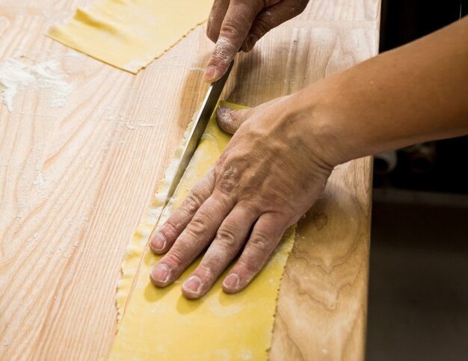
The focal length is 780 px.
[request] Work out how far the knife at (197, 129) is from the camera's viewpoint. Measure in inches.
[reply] 26.1 inches
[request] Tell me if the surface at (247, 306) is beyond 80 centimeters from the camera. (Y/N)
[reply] N
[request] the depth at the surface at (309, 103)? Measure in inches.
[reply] 22.8 inches
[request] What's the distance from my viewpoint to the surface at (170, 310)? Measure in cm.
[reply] 56.3 centimeters
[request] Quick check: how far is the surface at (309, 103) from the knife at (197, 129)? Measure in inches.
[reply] 4.8 inches
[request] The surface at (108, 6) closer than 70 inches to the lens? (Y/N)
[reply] Y
